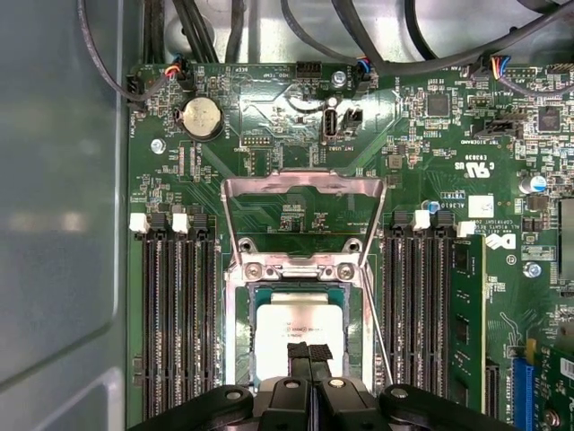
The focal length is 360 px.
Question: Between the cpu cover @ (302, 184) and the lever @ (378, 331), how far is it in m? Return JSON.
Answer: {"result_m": 0.084}

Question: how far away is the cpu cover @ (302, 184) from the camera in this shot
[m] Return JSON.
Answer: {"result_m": 0.180}

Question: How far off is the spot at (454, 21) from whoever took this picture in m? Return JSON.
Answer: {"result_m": 0.198}

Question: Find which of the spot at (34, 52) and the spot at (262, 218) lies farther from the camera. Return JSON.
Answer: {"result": "spot at (262, 218)"}

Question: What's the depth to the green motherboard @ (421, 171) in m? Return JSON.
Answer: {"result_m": 0.184}

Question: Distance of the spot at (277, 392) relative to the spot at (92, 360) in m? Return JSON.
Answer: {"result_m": 0.100}

